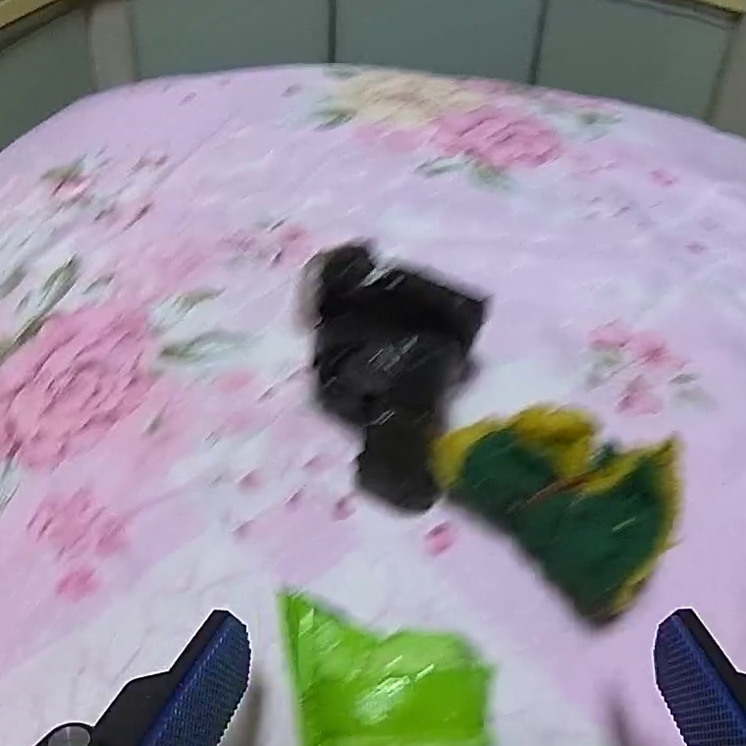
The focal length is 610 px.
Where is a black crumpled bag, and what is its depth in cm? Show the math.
Location: (391, 362)
Edge pixels: (356, 463), (406, 265)
Apparent span = √((406 − 356)² + (463 − 265)²) = 204 px
Actual span ≈ 5.7 cm
Depth = focal length × actual span / apparent span = 610 × 5.7 / 204 = 17.0 cm
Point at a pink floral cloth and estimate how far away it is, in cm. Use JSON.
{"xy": [57, 421], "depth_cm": 17.5}
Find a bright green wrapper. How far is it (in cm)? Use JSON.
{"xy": [396, 740], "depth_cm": 11.0}
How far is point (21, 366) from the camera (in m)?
0.188
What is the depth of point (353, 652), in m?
0.119
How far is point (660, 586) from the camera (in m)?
0.162
